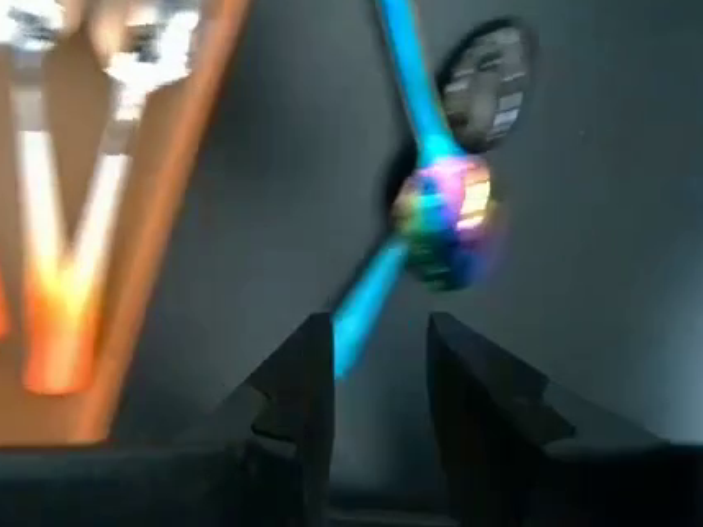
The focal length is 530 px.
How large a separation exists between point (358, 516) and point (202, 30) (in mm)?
228

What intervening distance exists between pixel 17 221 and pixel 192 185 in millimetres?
64

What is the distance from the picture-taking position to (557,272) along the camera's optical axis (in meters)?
0.242

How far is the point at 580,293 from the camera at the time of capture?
24.8cm

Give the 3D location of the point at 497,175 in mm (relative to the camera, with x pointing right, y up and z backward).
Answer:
(60, 36, -221)

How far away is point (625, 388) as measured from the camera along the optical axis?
0.273 metres

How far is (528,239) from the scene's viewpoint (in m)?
0.234

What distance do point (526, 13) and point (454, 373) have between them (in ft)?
0.549

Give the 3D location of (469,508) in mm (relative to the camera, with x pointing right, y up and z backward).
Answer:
(19, -39, -86)

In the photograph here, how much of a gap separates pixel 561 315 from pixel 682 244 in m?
0.065

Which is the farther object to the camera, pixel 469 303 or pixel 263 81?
pixel 469 303

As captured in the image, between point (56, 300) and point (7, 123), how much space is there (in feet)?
0.208

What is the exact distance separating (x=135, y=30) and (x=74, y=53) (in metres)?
0.024

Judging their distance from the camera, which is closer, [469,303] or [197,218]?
[197,218]

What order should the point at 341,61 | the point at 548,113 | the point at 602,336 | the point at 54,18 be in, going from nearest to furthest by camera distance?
1. the point at 54,18
2. the point at 341,61
3. the point at 548,113
4. the point at 602,336

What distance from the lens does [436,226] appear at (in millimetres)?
203

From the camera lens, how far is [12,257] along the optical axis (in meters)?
0.189

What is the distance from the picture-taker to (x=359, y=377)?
238mm

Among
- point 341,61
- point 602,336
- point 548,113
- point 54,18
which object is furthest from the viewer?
point 602,336

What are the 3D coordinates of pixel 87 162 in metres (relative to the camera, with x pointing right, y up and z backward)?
(-0.095, 0.036, -0.185)

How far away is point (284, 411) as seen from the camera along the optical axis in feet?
0.217

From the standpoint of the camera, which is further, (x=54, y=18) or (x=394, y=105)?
(x=394, y=105)

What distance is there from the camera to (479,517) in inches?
3.23
